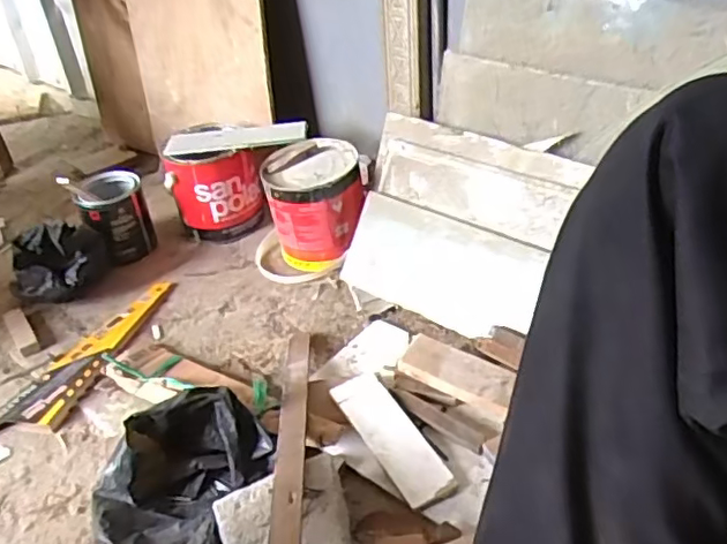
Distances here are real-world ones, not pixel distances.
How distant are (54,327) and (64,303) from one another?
44 millimetres

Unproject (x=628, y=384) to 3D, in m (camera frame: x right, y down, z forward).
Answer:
(0.137, 0.058, 0.351)

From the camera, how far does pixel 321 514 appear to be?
0.650 meters

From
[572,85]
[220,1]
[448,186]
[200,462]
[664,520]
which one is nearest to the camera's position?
[664,520]

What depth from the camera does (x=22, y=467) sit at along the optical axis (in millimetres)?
810

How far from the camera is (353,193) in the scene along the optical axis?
3.206 ft

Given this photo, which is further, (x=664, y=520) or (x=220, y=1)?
(x=220, y=1)

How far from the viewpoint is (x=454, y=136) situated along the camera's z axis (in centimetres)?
92.8

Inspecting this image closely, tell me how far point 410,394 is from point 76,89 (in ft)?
4.505

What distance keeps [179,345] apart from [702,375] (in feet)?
2.563

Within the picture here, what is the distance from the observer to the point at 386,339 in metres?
0.916

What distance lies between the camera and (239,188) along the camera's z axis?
3.620 feet

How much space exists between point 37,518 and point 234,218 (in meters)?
0.546

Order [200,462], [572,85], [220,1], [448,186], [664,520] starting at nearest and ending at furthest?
[664,520], [200,462], [572,85], [448,186], [220,1]

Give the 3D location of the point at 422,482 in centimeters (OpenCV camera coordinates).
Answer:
(6.4, 22.5, 72.5)

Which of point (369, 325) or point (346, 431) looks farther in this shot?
point (369, 325)

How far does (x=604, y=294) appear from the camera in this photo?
351mm

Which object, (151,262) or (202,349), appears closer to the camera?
(202,349)

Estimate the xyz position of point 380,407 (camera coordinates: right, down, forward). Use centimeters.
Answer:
(2.0, 15.9, 79.7)

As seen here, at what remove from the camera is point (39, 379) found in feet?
3.027

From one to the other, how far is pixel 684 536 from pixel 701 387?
0.094 metres

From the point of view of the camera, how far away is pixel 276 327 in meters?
0.963

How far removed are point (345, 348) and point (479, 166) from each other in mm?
303
